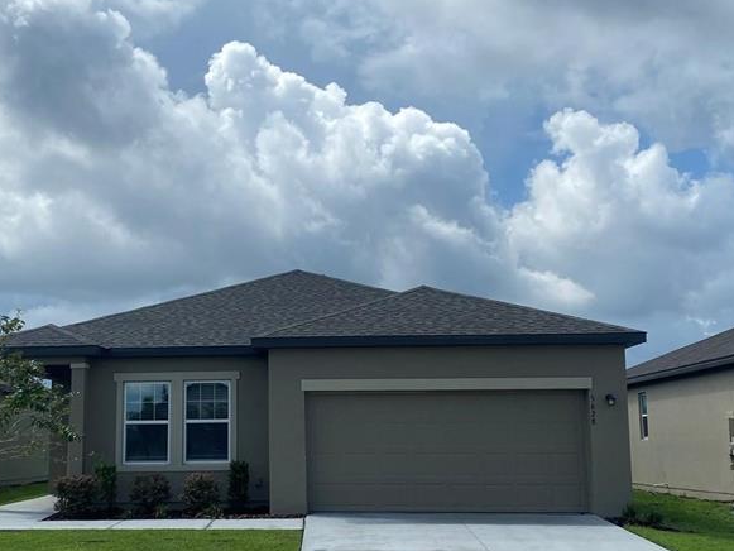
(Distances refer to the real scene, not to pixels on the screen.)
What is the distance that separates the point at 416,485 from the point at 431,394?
5.23 ft

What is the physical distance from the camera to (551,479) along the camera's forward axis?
645 inches

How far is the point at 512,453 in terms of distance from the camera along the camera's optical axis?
1640cm

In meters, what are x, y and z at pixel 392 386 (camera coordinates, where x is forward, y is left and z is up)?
(16.28, -0.43, -1.92)

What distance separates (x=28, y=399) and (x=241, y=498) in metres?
9.02

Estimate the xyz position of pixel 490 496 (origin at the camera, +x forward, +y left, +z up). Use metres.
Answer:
(16.22, -2.11, -3.80)

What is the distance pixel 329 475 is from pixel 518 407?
350 cm

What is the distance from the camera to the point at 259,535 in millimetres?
13480

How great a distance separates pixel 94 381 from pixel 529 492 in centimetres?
833

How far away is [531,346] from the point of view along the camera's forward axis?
54.1 ft

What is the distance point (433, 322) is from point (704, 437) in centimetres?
960

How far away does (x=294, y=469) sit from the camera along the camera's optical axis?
15.9 metres

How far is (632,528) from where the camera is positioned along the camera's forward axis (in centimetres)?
1494

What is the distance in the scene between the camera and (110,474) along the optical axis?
53.8 feet

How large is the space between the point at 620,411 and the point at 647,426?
11.2 metres

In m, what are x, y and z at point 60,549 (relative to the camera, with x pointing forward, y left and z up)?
(12.14, 4.13, -3.69)

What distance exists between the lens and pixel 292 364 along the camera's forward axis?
53.5 ft

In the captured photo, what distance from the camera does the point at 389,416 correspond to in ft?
53.9
